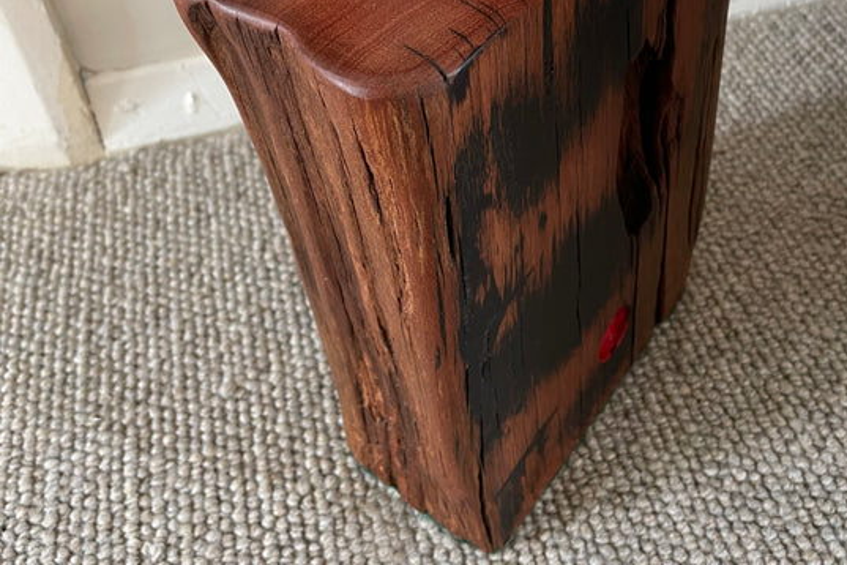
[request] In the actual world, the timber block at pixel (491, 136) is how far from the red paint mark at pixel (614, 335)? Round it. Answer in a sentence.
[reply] Going straight from the timber block at pixel (491, 136) to the red paint mark at pixel (614, 335) covers 21 cm.
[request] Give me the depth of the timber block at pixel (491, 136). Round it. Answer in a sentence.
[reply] The distance from the camera to the timber block at pixel (491, 136) is 58 cm.
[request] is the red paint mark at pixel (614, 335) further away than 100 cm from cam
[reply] no
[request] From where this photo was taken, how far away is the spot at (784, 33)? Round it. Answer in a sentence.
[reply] The distance between the lens and the spot at (784, 33) is 105 cm.
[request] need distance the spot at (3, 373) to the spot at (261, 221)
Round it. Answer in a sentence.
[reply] The spot at (261, 221) lies at a distance from the spot at (3, 373) of about 17 cm.
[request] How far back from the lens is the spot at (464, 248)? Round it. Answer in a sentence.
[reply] From the viewpoint of this photo, the spot at (464, 248) is 60 cm away.
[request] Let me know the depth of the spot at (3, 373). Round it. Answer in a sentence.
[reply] The spot at (3, 373) has a depth from the camera of 83 cm.
